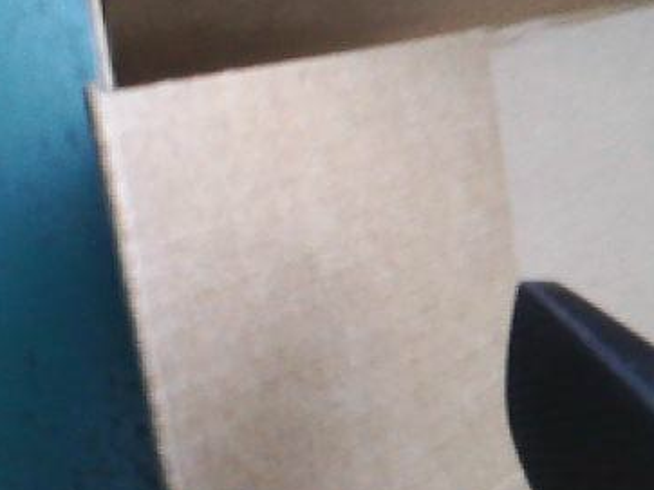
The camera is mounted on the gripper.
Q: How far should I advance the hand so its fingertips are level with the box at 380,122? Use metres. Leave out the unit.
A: 0.062
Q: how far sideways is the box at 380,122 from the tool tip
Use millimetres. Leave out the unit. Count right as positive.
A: 30
